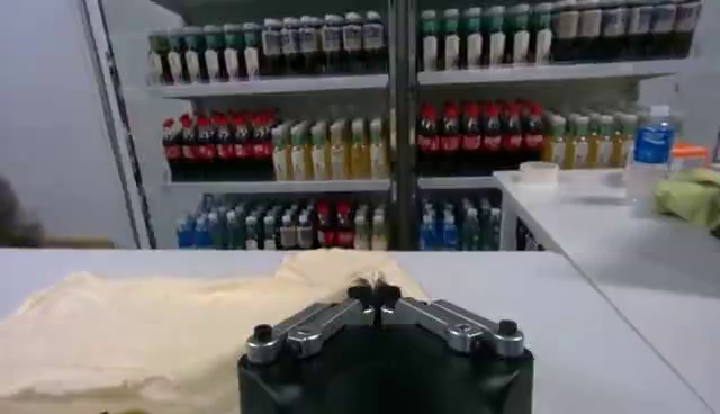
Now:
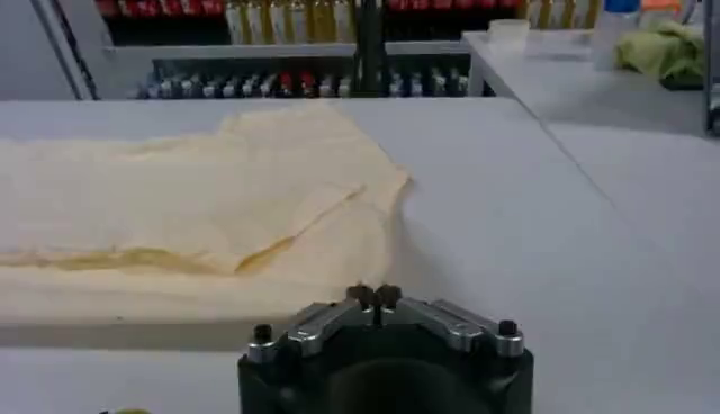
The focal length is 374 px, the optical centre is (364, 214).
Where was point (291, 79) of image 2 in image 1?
[329, 210]
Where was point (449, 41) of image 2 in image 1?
[480, 176]
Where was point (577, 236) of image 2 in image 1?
out of view
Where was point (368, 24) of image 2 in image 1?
[401, 164]
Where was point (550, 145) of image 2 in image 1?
[610, 315]
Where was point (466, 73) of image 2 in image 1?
[498, 206]
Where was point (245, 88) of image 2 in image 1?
[285, 218]
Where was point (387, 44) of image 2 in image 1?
[420, 179]
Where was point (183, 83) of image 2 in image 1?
[228, 213]
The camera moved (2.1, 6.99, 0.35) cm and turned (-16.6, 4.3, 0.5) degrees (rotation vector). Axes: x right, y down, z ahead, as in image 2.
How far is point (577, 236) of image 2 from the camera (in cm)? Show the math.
Same point in image 1: out of view, so can't triangulate
Estimated depth ≈ 31.8 cm
